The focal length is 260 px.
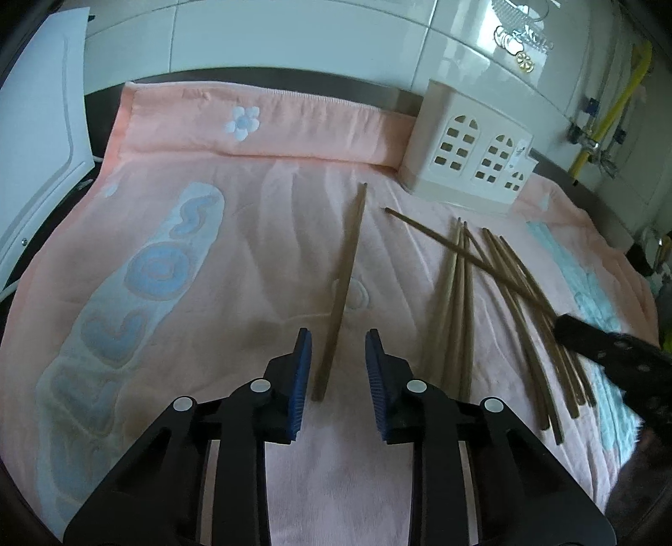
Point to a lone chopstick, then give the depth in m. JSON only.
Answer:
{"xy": [344, 277], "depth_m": 0.180}

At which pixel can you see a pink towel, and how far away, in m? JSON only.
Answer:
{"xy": [252, 252], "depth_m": 0.179}

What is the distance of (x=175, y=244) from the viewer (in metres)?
0.170

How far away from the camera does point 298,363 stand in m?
0.095

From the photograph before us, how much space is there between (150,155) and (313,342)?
303mm

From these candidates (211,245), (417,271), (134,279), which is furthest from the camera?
(417,271)

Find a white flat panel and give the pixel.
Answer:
(38, 125)

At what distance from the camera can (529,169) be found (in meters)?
0.276

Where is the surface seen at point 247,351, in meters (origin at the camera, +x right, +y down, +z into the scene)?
(-0.049, 0.043, 0.129)

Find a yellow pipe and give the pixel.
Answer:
[605, 122]

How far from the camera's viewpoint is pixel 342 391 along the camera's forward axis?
0.412 feet

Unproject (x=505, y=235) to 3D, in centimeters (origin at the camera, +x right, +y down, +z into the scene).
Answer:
(22.4, -4.9, 29.3)

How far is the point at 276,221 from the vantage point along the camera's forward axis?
0.208m

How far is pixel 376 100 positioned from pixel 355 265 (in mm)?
227

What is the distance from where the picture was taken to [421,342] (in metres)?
0.156

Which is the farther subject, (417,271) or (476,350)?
(417,271)

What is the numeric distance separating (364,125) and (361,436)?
1.018 ft

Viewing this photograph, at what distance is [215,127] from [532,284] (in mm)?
410

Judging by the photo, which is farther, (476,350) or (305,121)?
(305,121)

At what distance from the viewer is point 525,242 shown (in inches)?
11.87

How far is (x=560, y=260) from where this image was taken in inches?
11.96
